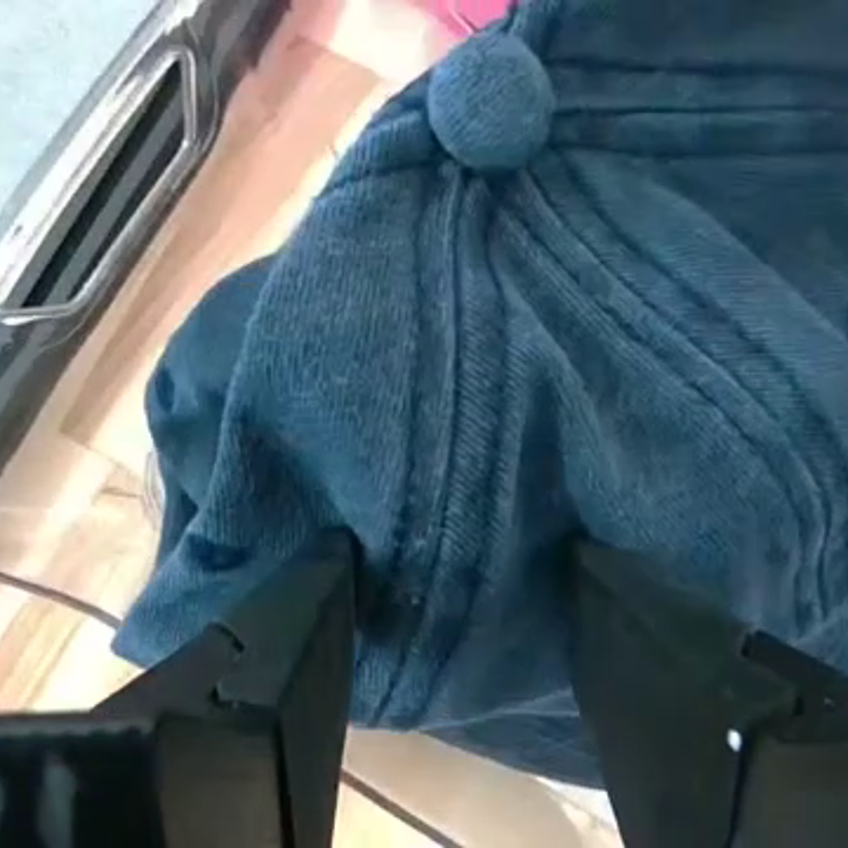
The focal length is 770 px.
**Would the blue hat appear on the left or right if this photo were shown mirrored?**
Left

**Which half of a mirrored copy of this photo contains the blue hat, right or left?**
Left

